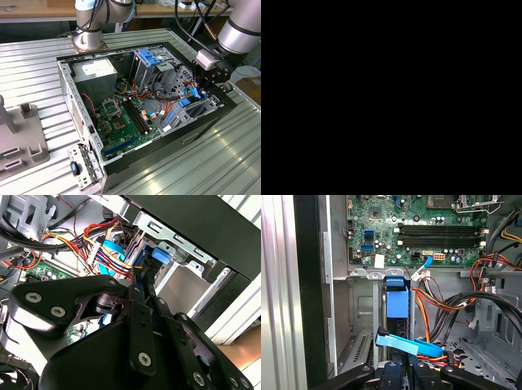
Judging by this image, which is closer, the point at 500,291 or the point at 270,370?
the point at 500,291

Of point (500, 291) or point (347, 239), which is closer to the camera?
point (500, 291)

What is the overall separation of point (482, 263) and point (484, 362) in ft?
0.569

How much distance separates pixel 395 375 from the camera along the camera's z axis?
0.096 metres

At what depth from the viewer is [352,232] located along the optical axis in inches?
11.41

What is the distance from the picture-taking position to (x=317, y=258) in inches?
5.40

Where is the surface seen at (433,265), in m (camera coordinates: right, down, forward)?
(0.080, -0.055, 0.307)

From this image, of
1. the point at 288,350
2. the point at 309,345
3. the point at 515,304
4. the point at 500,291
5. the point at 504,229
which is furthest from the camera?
the point at 288,350

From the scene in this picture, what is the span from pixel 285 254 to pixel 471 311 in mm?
387

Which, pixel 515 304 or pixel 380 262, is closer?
pixel 515 304

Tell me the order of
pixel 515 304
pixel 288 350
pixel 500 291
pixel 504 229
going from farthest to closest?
pixel 288 350 → pixel 504 229 → pixel 500 291 → pixel 515 304

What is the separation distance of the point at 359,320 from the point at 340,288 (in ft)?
0.306

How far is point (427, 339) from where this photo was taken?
25.4 cm

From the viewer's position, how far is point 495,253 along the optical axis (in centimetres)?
26.5

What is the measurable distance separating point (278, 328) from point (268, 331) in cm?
2.2

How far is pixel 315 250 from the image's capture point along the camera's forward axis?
0.447 feet

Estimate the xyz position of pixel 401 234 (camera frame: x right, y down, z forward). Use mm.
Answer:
(18, -107, 288)

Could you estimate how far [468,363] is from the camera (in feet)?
0.821

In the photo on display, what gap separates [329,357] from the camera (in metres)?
0.156

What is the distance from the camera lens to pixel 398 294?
0.527 ft

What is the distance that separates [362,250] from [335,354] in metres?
0.195

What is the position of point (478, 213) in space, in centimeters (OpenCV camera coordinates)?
(15.7, -14.7, 28.8)

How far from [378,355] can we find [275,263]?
28.4 cm
